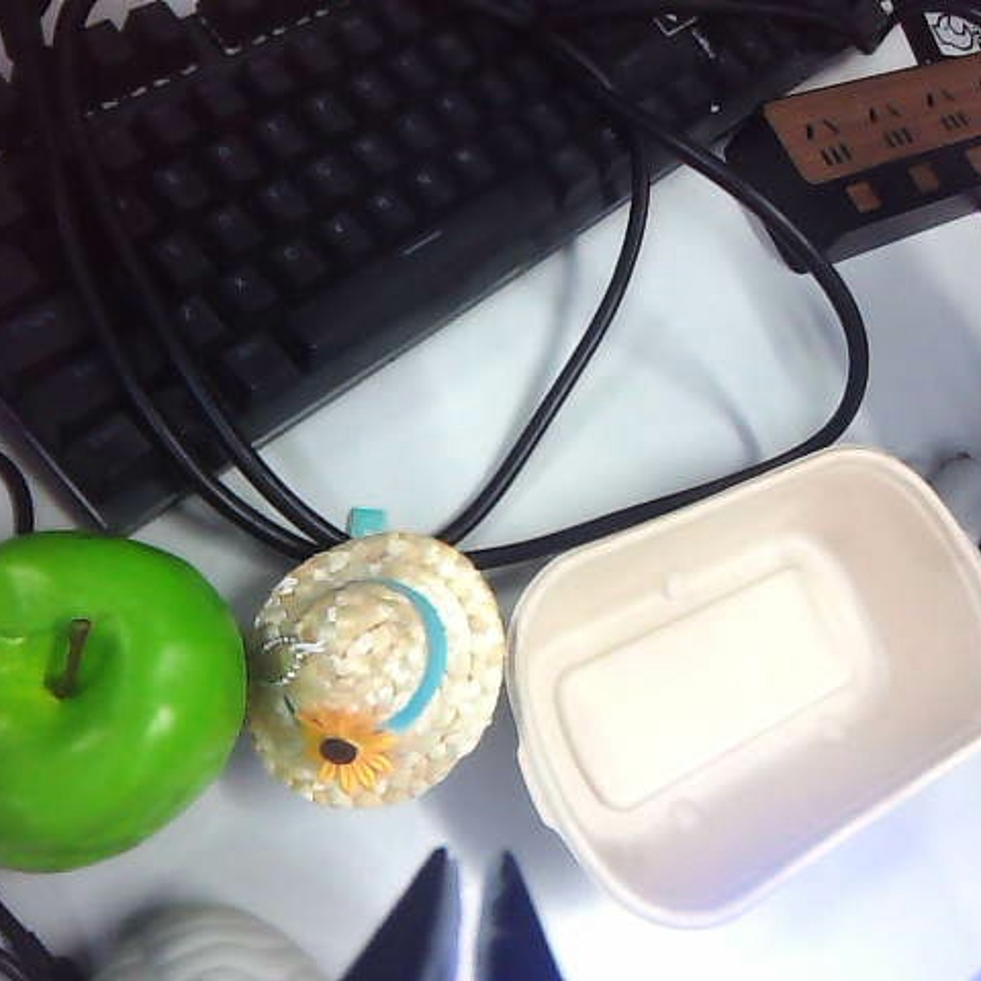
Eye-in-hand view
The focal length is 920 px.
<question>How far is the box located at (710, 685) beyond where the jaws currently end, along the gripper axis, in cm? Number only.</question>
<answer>20</answer>
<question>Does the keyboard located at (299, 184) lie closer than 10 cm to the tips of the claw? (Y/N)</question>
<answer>N</answer>
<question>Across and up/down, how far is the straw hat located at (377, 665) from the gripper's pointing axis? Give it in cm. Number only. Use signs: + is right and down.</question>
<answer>-4, +7</answer>
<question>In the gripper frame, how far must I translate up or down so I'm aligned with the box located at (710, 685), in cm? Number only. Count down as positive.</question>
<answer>+14</answer>
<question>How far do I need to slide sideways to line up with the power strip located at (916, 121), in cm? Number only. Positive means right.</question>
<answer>+17</answer>
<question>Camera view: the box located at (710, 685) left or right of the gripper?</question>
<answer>right</answer>
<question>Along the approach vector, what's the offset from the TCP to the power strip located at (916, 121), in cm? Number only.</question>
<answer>41</answer>
